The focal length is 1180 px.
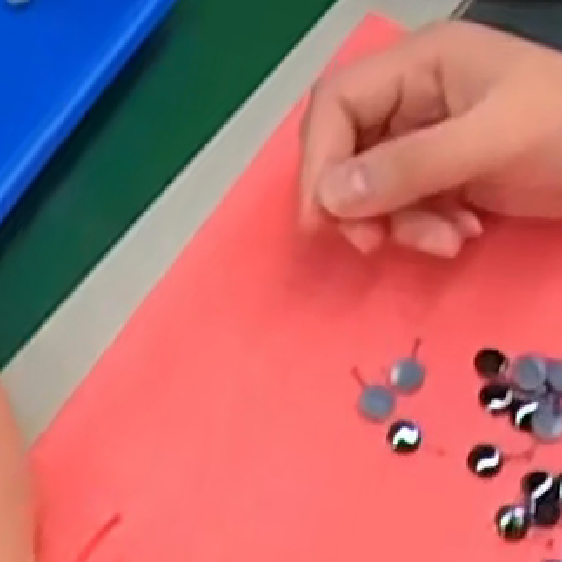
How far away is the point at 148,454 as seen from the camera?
14.98 inches

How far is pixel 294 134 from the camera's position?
1.352 feet

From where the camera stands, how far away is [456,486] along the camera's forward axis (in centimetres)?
38.1

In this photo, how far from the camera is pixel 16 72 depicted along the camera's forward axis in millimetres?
514

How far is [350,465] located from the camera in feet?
1.262

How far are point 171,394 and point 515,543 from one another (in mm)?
119

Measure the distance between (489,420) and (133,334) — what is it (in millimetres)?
121

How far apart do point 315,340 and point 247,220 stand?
1.95 inches

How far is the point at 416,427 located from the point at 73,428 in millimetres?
111

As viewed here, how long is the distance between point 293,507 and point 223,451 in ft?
0.092

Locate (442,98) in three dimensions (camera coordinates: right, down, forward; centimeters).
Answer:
(5.2, -5.8, 37.5)

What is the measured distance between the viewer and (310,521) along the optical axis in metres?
0.378

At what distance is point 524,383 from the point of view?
0.394m

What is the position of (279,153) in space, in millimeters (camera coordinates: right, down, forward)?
(-1, -45, 416)

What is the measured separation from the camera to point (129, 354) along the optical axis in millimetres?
393

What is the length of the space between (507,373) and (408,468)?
4.6 cm

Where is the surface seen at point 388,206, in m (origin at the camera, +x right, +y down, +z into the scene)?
(0.033, -0.023, 0.365)

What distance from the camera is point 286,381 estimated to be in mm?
394
